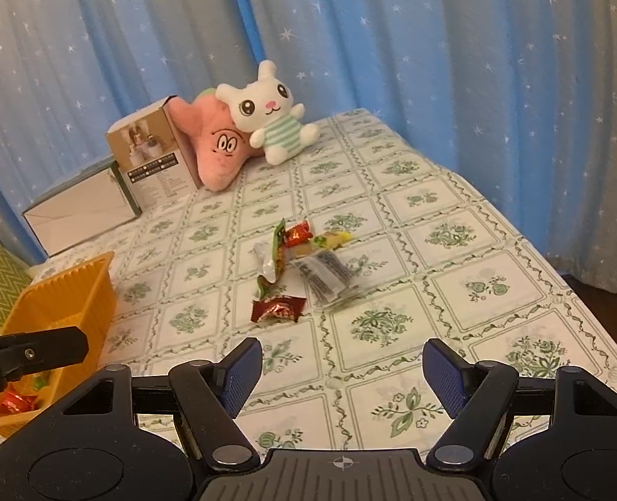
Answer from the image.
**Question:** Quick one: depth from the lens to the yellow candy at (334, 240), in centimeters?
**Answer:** 42.9

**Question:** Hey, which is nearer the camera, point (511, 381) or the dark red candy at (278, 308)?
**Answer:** point (511, 381)

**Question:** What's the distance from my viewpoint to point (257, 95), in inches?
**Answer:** 24.8

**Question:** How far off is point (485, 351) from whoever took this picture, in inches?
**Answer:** 10.4

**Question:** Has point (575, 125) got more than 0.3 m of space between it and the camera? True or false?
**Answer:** True

